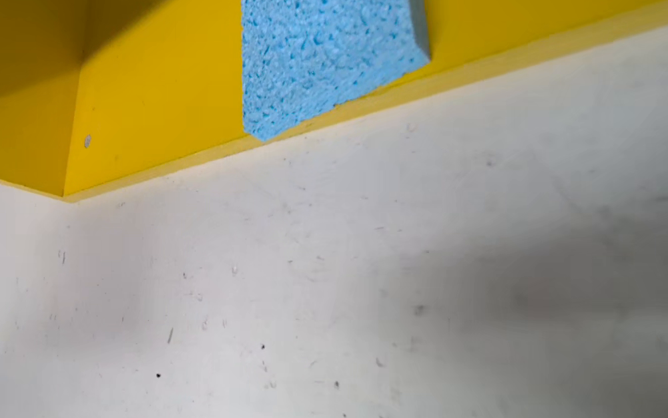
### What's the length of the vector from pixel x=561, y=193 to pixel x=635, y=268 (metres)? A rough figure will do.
roughly 0.03 m

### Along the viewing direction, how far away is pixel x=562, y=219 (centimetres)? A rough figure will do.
roughly 15 cm

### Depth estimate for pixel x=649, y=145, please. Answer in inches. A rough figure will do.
roughly 6 in

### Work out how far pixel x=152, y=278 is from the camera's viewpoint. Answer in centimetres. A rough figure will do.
roughly 25 cm

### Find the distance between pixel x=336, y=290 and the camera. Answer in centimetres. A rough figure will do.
roughly 18 cm

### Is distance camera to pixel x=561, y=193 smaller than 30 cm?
yes

